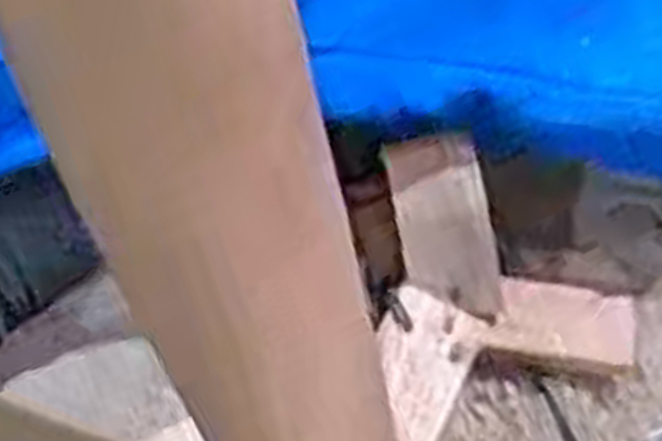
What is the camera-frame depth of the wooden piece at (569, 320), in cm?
49.4
